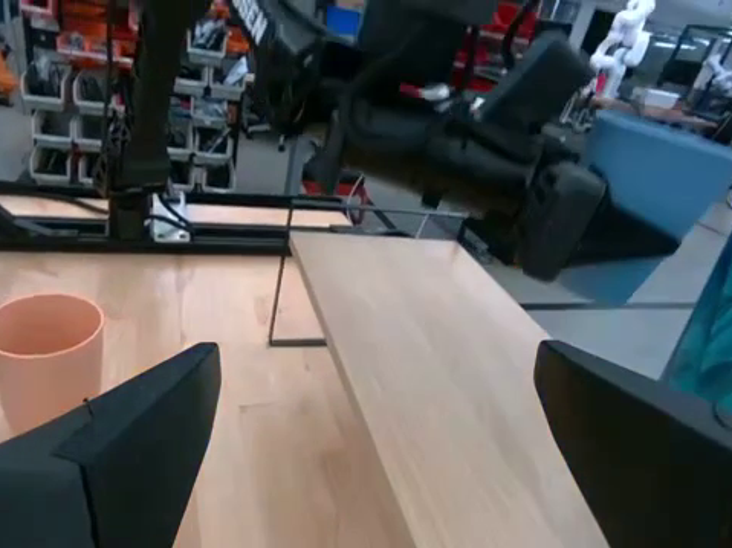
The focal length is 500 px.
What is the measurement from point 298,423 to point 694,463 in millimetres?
435

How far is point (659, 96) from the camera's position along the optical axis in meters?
3.569

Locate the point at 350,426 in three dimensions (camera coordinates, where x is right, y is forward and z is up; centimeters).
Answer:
(-1.6, 48.5, -15.1)

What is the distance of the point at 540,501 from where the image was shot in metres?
0.272

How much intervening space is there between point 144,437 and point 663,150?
0.304 meters

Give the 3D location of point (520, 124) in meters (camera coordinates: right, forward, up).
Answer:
(0.090, 0.299, 0.089)

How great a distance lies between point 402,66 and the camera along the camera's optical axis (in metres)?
0.277

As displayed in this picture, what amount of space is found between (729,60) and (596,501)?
249.96 inches

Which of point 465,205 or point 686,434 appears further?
point 465,205

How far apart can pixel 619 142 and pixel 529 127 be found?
0.050 m

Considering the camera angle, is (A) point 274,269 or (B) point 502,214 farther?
(A) point 274,269

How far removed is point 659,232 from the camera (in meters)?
0.292

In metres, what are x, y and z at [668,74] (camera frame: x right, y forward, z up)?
(2.947, 5.040, 1.961)

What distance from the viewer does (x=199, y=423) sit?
0.090 m

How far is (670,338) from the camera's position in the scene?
277.3cm

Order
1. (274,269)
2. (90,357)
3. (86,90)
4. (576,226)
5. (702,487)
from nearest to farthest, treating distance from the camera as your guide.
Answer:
(702,487)
(576,226)
(90,357)
(274,269)
(86,90)

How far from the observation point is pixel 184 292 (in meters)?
0.619

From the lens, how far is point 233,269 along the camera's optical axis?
0.696 meters

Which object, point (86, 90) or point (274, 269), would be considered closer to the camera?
point (274, 269)

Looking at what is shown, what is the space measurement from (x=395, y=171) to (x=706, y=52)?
604.3 cm

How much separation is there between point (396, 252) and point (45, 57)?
6.845 feet

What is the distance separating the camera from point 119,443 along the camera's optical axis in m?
0.063

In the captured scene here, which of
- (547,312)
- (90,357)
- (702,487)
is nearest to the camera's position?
(702,487)
